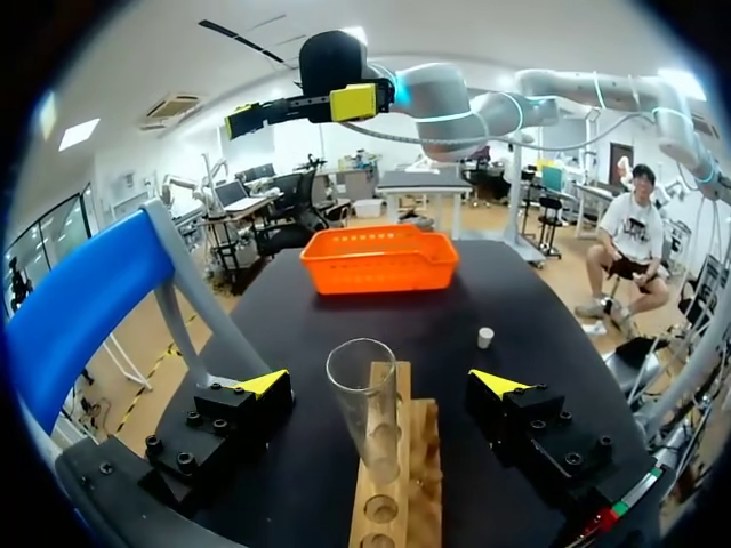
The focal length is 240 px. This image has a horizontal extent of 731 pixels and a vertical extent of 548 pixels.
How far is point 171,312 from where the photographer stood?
20.0 centimetres

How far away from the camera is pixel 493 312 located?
1.285 ft

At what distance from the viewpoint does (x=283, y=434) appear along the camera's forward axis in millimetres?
232

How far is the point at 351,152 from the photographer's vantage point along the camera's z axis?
4.453 metres

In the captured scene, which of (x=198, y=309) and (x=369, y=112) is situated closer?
(x=369, y=112)

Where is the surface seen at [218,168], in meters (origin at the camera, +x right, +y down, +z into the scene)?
(-2.127, -1.579, 2.462)

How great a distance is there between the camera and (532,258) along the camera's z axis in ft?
6.328

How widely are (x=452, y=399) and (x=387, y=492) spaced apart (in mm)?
170

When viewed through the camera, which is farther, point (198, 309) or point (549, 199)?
point (549, 199)

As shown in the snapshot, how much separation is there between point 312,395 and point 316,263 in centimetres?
23.4

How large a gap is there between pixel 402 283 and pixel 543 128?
20.688ft

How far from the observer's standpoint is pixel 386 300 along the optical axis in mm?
448

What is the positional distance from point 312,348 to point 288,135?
18.182 feet

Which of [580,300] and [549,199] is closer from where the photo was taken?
[580,300]

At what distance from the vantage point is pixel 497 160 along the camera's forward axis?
420.3cm

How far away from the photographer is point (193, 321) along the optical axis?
5.485 feet

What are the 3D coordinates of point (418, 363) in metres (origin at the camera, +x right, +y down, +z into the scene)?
(0.057, 0.107, 0.319)
